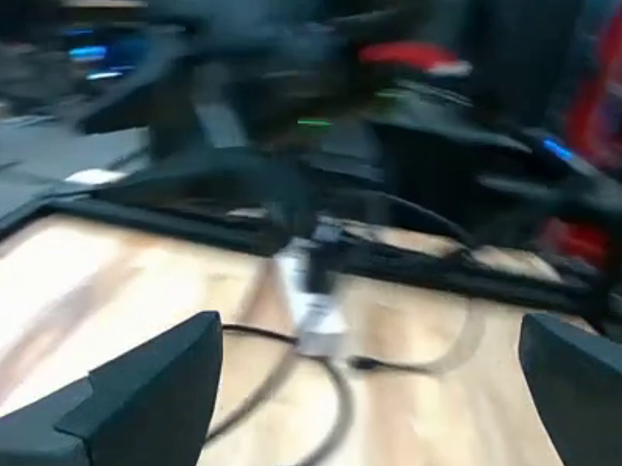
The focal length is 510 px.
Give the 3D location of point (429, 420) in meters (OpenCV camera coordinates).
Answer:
(0.105, 0.165, 0.437)

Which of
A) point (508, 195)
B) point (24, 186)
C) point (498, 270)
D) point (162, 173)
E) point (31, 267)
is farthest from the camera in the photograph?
point (24, 186)

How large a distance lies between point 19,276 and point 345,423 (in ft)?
1.220

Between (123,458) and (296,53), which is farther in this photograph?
(296,53)

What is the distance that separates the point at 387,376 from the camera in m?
0.482

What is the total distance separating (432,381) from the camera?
1.593ft

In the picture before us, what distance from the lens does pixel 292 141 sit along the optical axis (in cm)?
32.3

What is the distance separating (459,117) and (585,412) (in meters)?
1.051

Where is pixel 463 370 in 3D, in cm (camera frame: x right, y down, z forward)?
(15.7, 14.1, 50.9)

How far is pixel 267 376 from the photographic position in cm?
45.6

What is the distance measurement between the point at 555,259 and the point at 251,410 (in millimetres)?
601

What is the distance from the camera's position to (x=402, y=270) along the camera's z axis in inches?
25.91

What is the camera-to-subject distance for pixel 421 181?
0.998m

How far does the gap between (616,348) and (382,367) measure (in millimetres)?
425

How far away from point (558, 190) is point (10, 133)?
3829mm

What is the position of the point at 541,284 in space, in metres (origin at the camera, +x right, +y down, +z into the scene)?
(0.320, 0.071, 0.685)

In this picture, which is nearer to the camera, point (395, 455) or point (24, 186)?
point (395, 455)

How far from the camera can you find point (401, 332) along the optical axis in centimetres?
55.4

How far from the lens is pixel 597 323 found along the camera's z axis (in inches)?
25.41

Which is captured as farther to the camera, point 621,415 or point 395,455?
point 395,455

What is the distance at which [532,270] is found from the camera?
0.754 metres

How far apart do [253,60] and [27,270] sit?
1.315 feet

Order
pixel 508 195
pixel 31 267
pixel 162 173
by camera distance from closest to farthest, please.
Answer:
1. pixel 162 173
2. pixel 31 267
3. pixel 508 195
